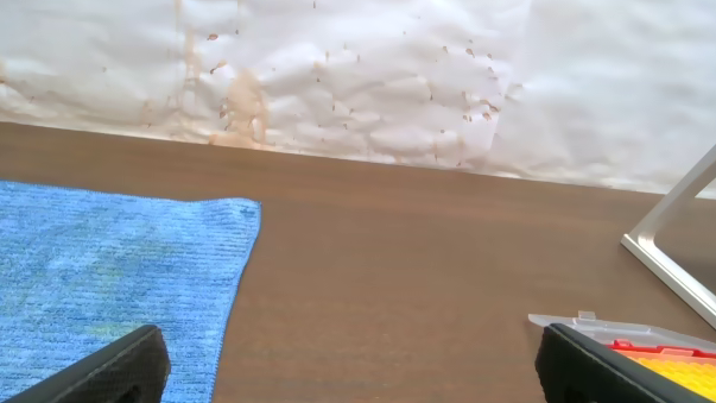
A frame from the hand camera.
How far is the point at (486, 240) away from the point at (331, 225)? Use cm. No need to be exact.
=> 19 centimeters
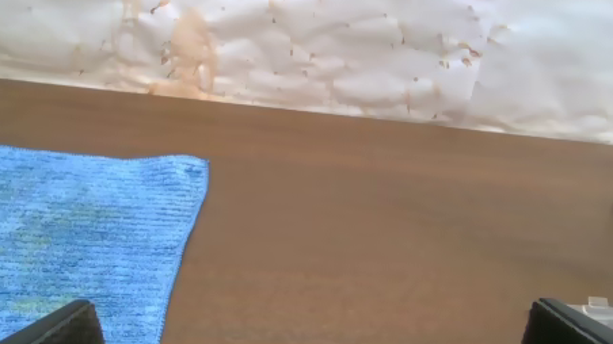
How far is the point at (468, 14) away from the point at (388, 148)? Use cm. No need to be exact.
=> 21 centimeters
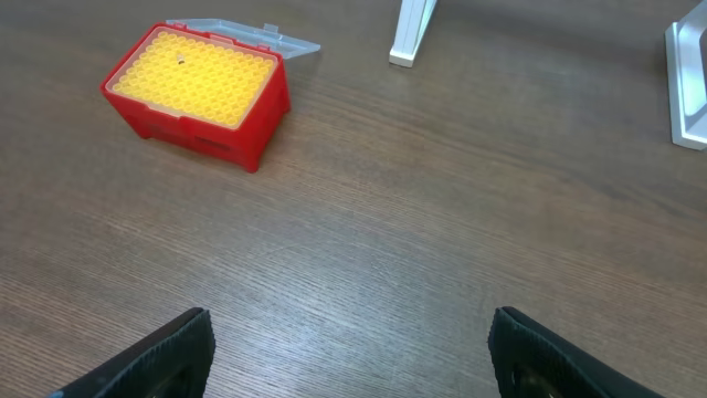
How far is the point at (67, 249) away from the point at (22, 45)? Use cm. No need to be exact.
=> 25 centimeters
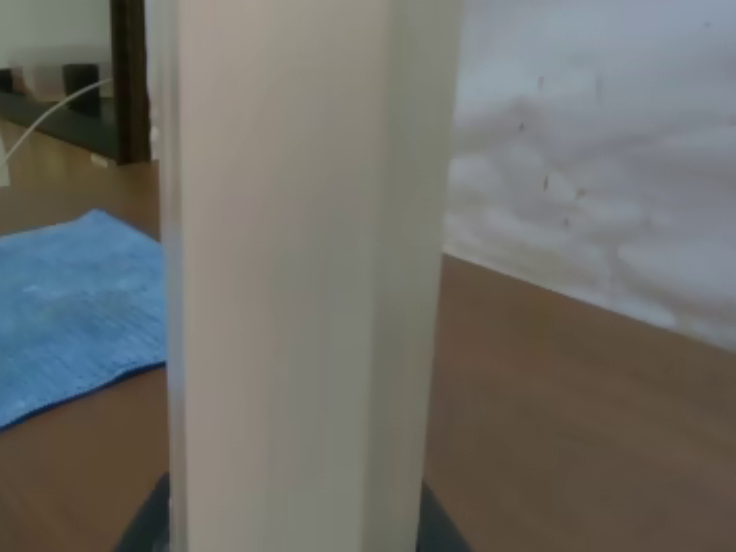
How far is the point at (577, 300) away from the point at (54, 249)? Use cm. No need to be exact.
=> 44 centimeters
